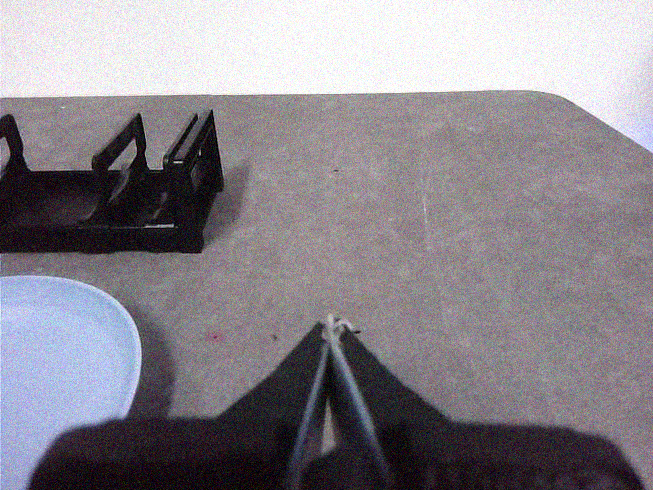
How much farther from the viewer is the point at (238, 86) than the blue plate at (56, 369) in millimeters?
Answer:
444 mm
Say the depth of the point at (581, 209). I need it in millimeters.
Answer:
424 mm
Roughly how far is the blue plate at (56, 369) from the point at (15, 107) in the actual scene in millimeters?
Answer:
558 mm
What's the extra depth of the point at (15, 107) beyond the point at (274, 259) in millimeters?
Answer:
299 mm
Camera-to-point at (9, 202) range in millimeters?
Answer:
414 mm
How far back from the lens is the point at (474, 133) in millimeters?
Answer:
586 mm
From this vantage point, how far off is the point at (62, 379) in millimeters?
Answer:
261 mm
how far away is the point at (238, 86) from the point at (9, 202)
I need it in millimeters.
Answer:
389 mm
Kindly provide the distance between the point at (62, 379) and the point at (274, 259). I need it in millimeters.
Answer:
158 mm
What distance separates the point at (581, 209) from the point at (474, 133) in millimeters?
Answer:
201 mm
